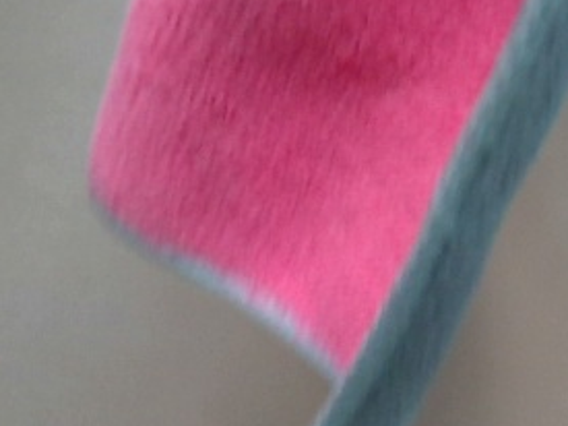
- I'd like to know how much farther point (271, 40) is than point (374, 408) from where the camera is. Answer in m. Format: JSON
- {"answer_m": 0.027}
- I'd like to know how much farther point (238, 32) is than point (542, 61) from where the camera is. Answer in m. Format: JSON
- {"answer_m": 0.060}
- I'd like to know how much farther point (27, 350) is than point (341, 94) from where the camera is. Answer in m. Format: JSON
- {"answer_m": 0.290}
